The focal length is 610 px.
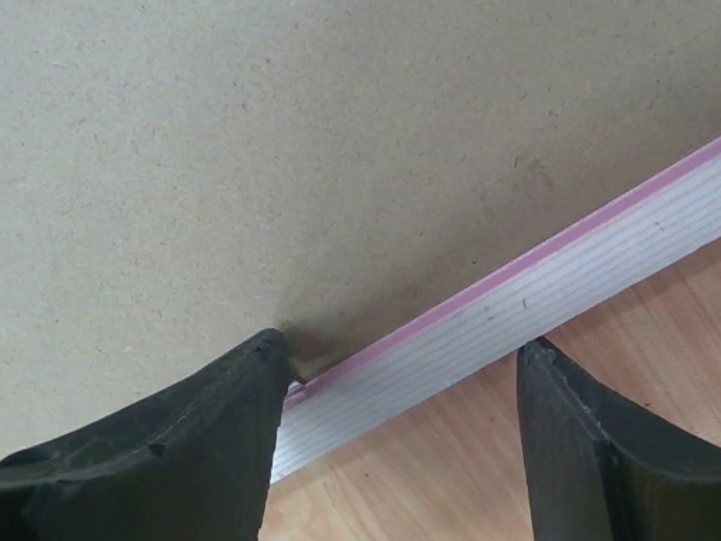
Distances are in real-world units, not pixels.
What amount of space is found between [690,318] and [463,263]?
5.8 cm

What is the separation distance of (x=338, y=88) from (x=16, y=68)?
0.079 m

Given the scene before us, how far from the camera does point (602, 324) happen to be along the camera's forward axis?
149 millimetres

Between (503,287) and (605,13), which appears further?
(503,287)

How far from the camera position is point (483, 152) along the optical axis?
140 millimetres

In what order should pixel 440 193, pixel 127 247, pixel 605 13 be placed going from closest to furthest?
1. pixel 605 13
2. pixel 440 193
3. pixel 127 247

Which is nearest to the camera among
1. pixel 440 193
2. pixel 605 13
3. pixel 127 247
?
pixel 605 13

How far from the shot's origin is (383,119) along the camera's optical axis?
0.465ft

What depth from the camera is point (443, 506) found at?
0.568 feet

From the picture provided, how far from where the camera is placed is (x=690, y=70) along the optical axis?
12.5cm

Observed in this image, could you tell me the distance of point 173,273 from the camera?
0.543ft

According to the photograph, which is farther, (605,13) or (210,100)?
(210,100)

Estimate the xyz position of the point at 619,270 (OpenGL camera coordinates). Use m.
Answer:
(0.061, 0.000, -0.138)

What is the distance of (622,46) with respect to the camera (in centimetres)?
12.6

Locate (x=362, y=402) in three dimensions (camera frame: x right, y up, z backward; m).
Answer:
(0.001, -0.035, -0.160)

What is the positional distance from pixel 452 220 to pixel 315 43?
0.051 m

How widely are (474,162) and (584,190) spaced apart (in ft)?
0.087

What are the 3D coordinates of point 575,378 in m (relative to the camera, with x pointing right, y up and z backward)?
(0.039, -0.020, -0.107)

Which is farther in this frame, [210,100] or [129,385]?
[129,385]

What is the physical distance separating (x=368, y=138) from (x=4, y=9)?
9.0 centimetres

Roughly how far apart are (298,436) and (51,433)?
7.9cm

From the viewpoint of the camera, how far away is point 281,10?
0.138 meters

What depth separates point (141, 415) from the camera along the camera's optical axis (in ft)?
0.320
